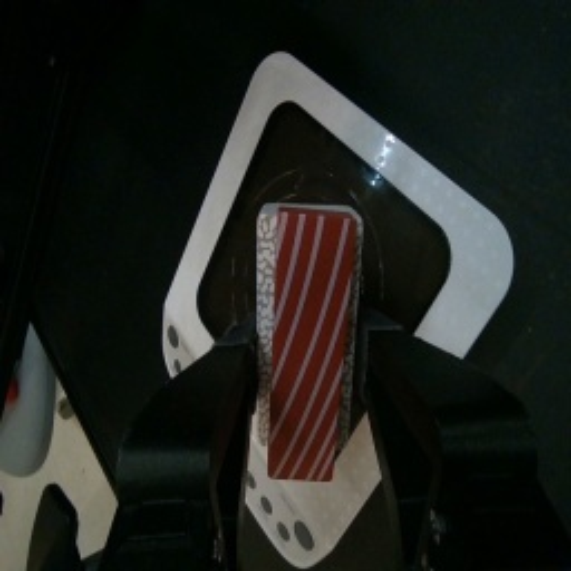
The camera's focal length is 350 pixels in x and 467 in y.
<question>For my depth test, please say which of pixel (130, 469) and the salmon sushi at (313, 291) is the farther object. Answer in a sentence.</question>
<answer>It would be the salmon sushi at (313, 291).</answer>
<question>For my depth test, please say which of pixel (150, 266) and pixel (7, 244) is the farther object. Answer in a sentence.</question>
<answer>It would be pixel (7, 244).</answer>
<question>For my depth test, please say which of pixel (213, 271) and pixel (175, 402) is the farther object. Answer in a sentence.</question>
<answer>It would be pixel (213, 271).</answer>
